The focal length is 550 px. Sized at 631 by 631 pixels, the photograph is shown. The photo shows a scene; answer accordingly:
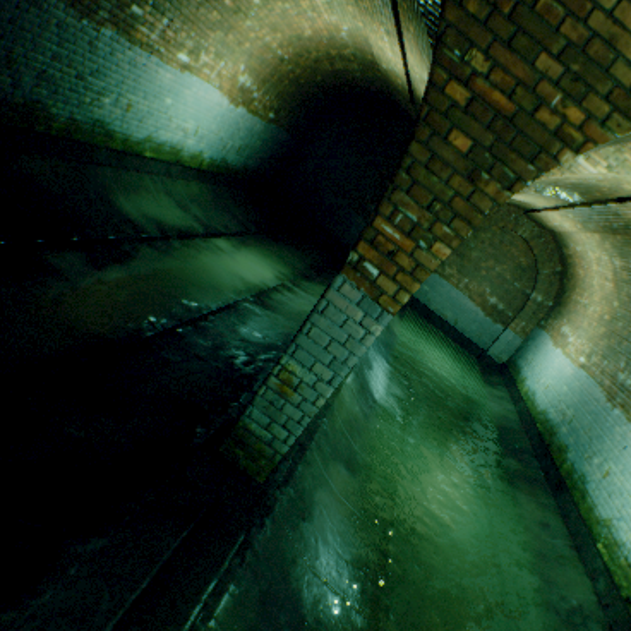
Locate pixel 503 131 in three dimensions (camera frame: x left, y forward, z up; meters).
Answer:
(-1.05, 3.05, 1.00)

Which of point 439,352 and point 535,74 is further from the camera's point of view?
point 439,352

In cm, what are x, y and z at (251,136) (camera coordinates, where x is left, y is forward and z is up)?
(146, 1431, 429)

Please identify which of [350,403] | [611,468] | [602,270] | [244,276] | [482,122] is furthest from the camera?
[602,270]

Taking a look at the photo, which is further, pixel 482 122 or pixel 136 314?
pixel 136 314

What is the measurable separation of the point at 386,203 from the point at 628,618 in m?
5.81

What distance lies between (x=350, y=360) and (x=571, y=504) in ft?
22.3

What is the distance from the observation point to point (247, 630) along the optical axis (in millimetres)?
3230

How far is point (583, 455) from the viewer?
30.5 ft

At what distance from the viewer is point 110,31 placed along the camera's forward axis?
314 inches

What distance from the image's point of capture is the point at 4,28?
21.7 feet

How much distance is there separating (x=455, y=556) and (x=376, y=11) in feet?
25.2

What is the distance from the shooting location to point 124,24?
8.09 m

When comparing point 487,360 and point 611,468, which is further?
point 487,360

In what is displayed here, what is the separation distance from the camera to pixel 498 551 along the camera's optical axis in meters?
6.70

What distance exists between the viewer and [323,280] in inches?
551

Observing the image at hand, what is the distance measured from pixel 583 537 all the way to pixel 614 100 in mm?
6969

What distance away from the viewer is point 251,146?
14.8 meters

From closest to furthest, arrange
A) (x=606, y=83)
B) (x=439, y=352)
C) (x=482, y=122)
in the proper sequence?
1. (x=606, y=83)
2. (x=482, y=122)
3. (x=439, y=352)

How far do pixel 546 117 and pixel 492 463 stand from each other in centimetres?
799

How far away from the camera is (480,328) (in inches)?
717

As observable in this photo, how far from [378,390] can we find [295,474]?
14.6 feet

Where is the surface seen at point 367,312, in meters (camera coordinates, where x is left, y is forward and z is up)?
(-0.36, 3.58, 0.00)
